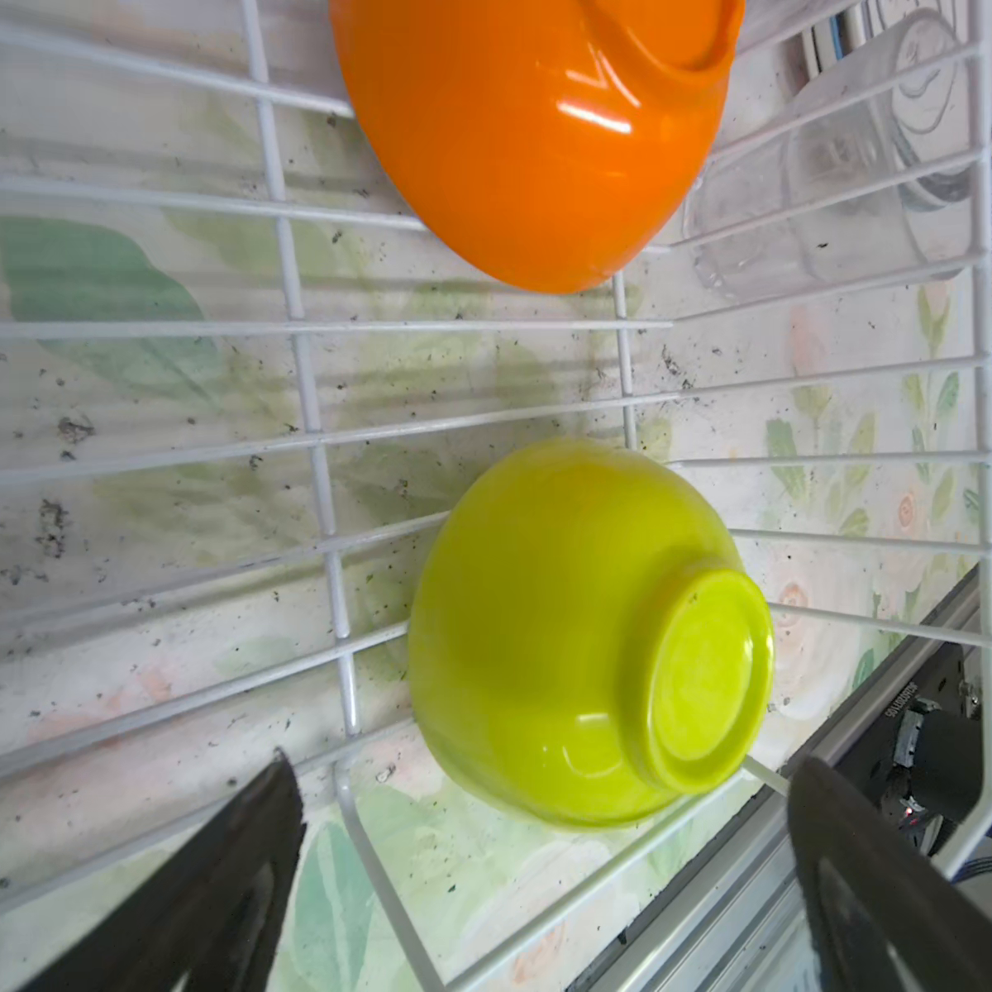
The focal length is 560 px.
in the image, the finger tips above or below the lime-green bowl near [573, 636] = below
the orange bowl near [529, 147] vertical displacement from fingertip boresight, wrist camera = 0.09 meters up
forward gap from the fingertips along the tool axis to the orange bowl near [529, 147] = 0.08 meters
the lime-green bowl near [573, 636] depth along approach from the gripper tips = 0.04 meters
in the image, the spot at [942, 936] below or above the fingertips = below
